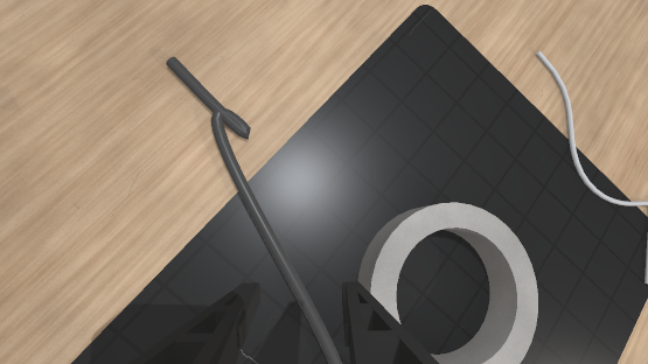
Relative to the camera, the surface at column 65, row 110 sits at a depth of 0.18 metres.
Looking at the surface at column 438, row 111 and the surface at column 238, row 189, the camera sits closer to the surface at column 238, row 189.
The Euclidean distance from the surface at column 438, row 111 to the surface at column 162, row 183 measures 0.18 metres.
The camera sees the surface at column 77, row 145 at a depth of 0.18 metres.
